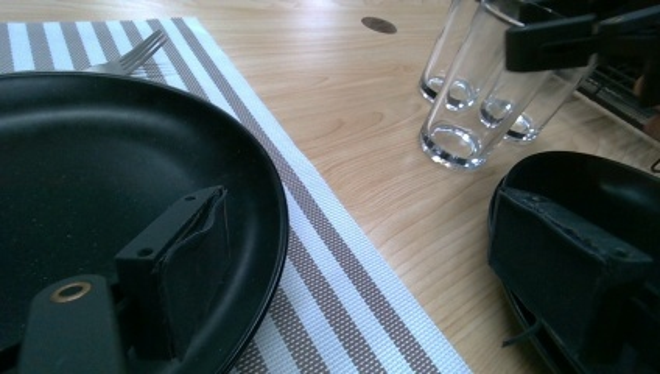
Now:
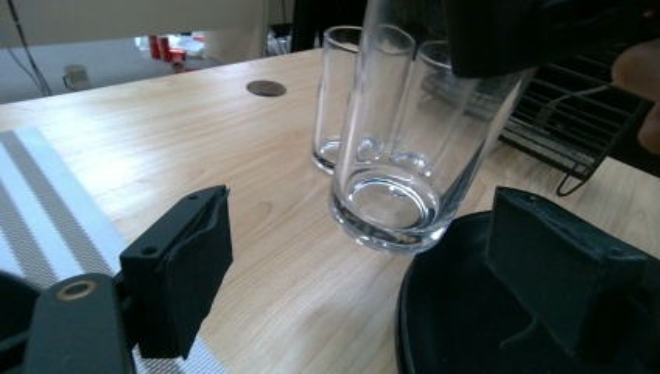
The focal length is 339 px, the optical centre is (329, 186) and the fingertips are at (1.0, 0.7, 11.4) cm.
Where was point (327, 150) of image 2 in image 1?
[434, 83]
